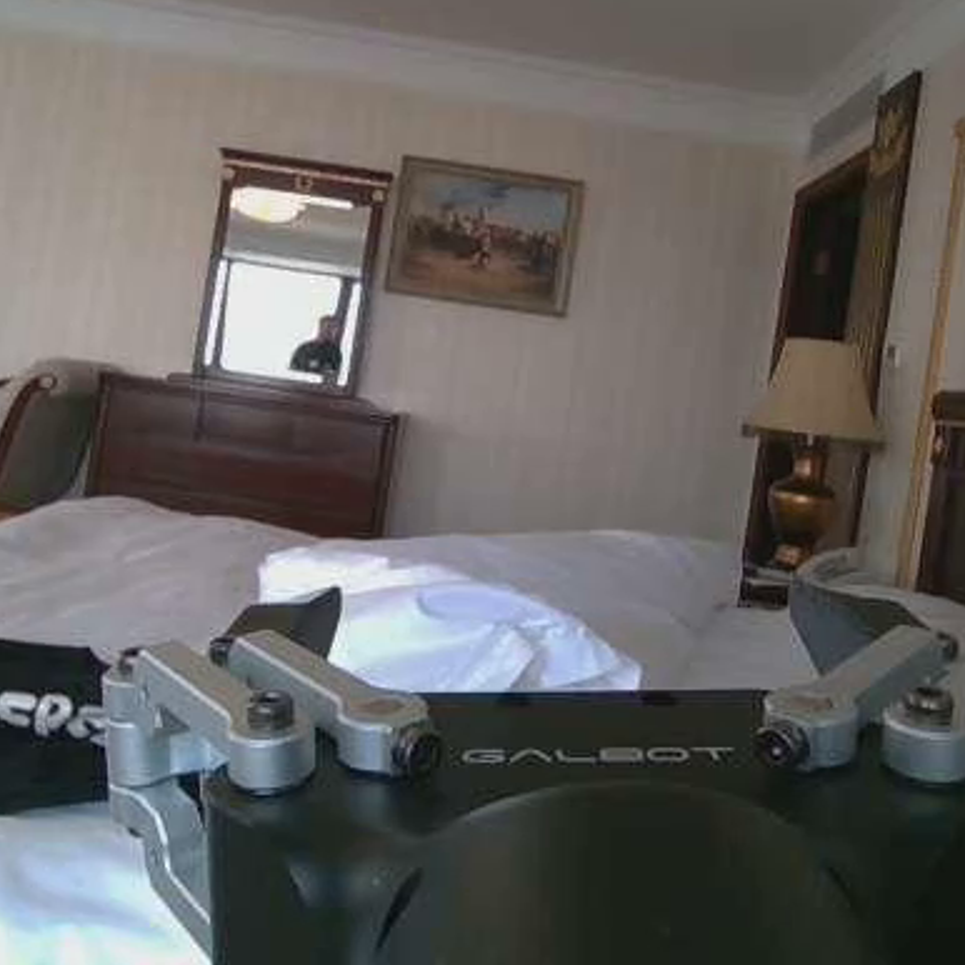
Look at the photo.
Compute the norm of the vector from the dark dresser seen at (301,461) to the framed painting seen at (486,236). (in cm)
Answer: Looks like 124.3 cm.
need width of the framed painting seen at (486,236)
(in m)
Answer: Around 0.764 m across.
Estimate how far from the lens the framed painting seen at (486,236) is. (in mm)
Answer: Depth: 4200 mm.
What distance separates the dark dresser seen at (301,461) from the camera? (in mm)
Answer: It's roughly 3708 mm from the lens.
